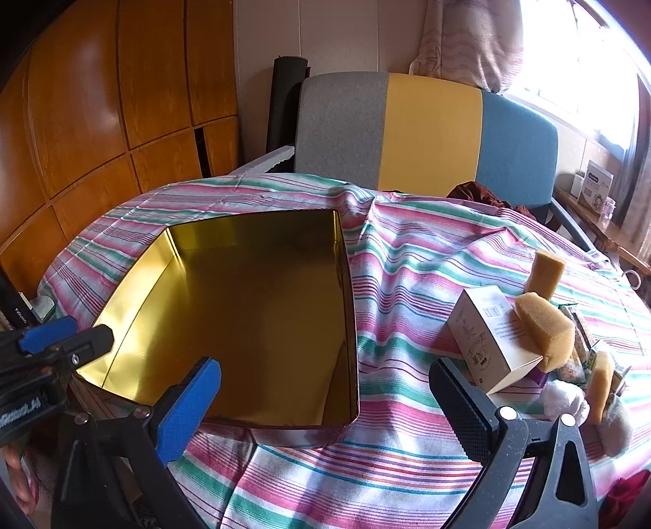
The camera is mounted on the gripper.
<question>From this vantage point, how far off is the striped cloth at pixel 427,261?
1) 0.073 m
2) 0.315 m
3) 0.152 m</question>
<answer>2</answer>
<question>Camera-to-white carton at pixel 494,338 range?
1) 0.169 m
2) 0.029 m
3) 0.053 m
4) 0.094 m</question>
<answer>1</answer>
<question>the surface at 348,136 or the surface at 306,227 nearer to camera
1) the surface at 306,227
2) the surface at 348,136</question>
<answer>1</answer>
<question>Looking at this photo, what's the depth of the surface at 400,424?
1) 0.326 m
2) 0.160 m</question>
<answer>2</answer>
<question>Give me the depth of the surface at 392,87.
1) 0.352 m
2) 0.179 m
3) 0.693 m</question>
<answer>3</answer>
